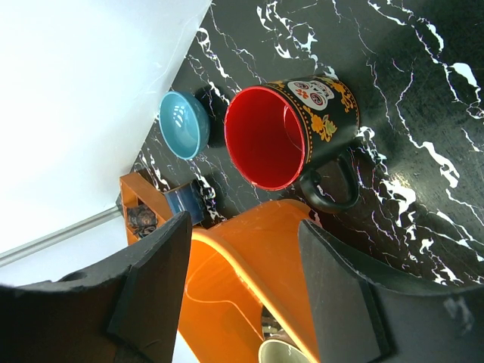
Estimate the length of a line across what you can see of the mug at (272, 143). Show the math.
Real span ≈ 13.3 cm
Edges: (226, 143), (348, 144)
Span in pixels = √((348 − 226)² + (144 − 143)²) = 122 px
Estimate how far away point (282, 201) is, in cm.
42.7
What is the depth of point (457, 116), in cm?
26.7
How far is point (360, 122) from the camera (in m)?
0.332
